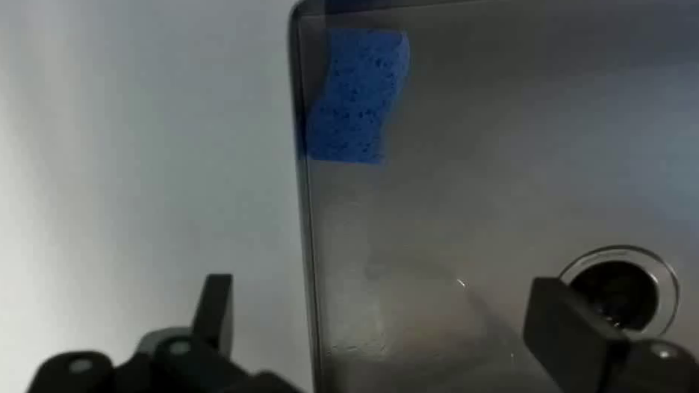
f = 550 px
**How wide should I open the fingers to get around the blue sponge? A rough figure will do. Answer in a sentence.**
The estimated width of the blue sponge is 4 centimetres.

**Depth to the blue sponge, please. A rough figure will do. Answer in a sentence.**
The distance from the camera to the blue sponge is 31 centimetres.

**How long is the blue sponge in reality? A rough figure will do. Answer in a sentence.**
End to end, the blue sponge spans about 8 centimetres.

